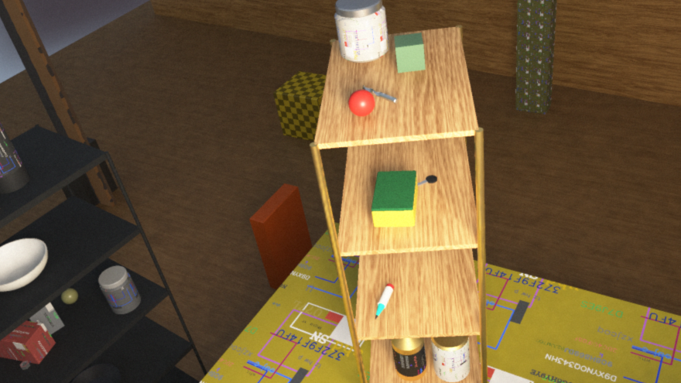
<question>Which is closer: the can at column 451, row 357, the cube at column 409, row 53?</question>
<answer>The cube is in front.</answer>
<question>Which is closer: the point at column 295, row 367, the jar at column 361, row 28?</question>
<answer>The jar at column 361, row 28 is in front.</answer>
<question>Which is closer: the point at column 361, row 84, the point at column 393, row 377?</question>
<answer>The point at column 361, row 84 is in front.</answer>
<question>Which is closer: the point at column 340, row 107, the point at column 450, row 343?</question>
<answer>The point at column 340, row 107 is in front.</answer>
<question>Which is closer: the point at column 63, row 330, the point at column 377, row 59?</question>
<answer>The point at column 377, row 59 is in front.</answer>
